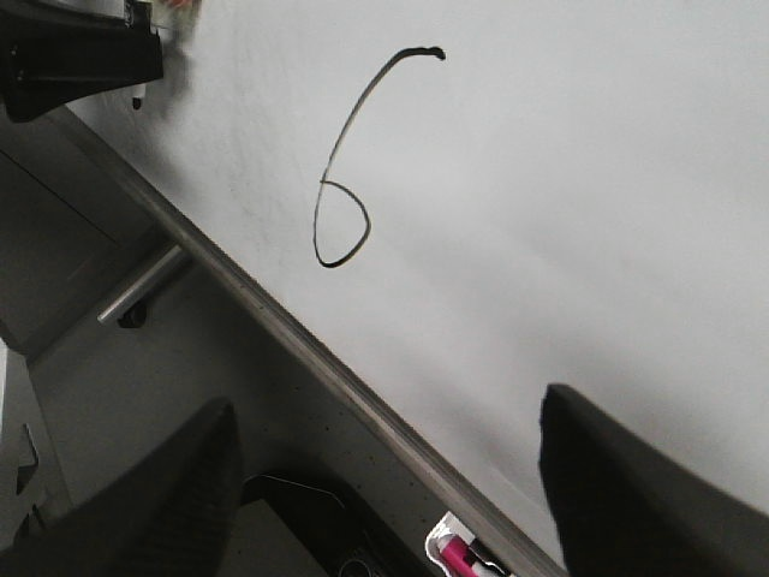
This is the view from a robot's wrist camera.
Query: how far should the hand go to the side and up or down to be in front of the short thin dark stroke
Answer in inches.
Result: right by 0.3, up by 2.8
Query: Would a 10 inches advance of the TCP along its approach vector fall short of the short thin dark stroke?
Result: no
